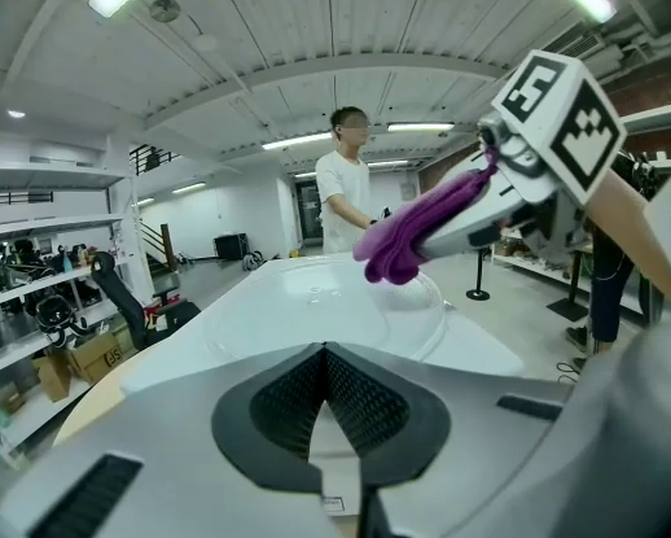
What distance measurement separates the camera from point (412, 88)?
2.120 meters

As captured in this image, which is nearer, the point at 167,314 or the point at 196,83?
the point at 167,314

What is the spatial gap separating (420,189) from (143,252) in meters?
5.856

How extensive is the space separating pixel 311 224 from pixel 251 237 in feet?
5.310

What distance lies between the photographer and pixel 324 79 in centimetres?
184.8

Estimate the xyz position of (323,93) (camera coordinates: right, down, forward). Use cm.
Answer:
(-14.0, -249.3, 216.8)

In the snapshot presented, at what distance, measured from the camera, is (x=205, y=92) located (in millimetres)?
1494

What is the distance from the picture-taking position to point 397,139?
398.6cm

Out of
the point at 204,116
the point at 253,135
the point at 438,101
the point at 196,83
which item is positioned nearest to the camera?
the point at 196,83

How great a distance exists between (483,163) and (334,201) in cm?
84.9

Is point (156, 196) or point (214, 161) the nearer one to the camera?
point (214, 161)

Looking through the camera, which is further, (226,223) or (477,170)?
(226,223)

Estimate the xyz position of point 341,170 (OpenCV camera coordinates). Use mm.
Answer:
(38, -553, 1018)

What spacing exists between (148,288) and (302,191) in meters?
4.125

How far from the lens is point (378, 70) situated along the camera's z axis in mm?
1544

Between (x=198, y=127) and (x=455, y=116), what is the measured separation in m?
4.816

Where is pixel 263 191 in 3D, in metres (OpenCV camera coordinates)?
(-1.791, -1.934, 4.446)

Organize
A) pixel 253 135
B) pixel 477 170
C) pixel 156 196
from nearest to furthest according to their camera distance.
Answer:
pixel 477 170
pixel 253 135
pixel 156 196

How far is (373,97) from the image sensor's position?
7.791 ft

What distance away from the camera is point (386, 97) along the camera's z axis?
2390 millimetres

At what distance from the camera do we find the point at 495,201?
4.87 inches

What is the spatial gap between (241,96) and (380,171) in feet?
12.450

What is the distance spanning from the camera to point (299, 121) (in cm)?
291.4
